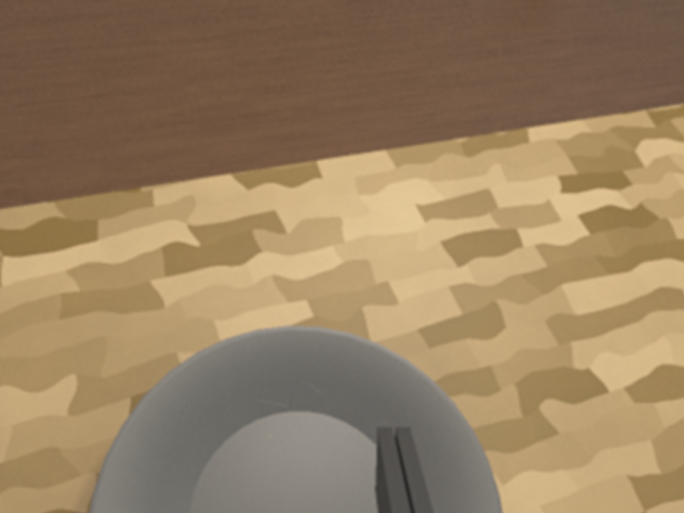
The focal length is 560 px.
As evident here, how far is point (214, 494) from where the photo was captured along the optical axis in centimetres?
24.5

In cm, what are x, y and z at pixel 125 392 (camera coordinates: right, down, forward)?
(-10.6, 6.7, 26.6)

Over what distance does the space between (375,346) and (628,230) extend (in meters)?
0.209

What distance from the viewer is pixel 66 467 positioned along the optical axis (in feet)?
0.798

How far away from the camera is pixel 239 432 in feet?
0.859

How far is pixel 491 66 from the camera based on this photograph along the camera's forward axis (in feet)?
5.078

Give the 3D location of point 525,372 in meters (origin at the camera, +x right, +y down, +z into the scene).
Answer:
(0.101, 0.064, 0.312)

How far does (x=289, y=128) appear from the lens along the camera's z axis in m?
1.307

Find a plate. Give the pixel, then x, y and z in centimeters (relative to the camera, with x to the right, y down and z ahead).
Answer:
(271, 507), at (-3.2, 11.4, 24.6)

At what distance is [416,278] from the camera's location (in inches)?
13.07

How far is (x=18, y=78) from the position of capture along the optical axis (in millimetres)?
1245

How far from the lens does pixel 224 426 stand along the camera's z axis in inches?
10.23
